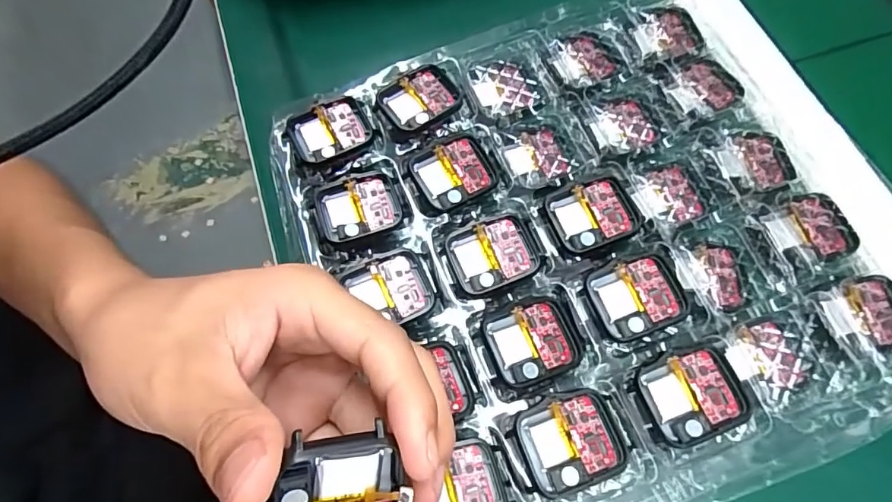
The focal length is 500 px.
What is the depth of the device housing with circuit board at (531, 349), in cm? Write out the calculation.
Opposite edges: (496, 367), (573, 332)
Actual size ≈ 4.0 cm
Size in the image = sqrt((573 - 496)^2 + (367 - 332)^2) = 85 px
Distance = focal length * actual size / size in the image = 500 * 4.0 / 85 = 23.5 cm
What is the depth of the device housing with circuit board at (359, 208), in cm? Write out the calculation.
Opposite edges: (316, 217), (398, 194)
Actual size ≈ 4.6 cm
Size in the image = sqrt((398 - 316)^2 + (217 - 194)^2) = 85 px
Distance = focal length * actual size / size in the image = 500 * 4.6 / 85 = 27.1 cm
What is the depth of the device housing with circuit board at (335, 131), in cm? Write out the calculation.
Opposite edges: (293, 145), (365, 114)
Actual size ≈ 4.4 cm
Size in the image = sqrt((365 - 293)^2 + (145 - 114)^2) = 78 px
Distance = focal length * actual size / size in the image = 500 * 4.4 / 78 = 28.2 cm
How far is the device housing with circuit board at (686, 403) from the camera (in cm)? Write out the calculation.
Opposite edges: (643, 416), (735, 375)
Actual size ≈ 4.5 cm
Size in the image = sqrt((735 - 643)^2 + (416 - 375)^2) = 101 px
Distance = focal length * actual size / size in the image = 500 * 4.5 / 101 = 22.3 cm
